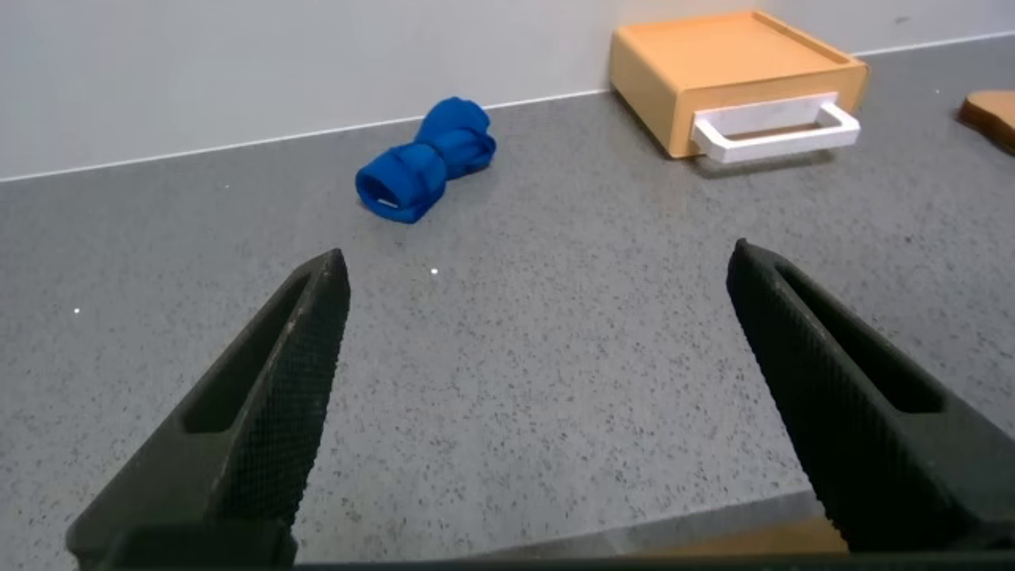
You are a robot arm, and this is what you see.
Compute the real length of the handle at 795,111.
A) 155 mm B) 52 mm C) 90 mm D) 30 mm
A
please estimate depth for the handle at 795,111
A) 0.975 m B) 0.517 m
B
